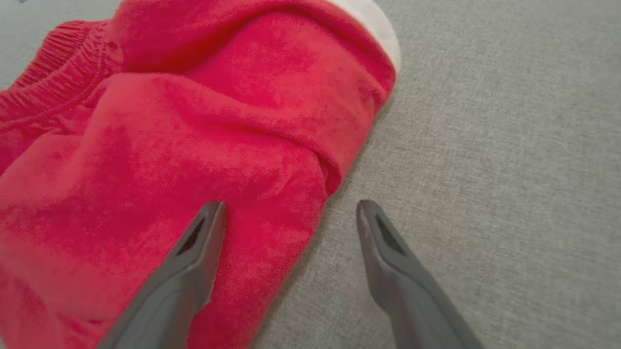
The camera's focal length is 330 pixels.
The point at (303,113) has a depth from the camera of 11.8 cm.
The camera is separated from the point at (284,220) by 11.2 cm.
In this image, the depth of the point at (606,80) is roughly 15.5 cm.
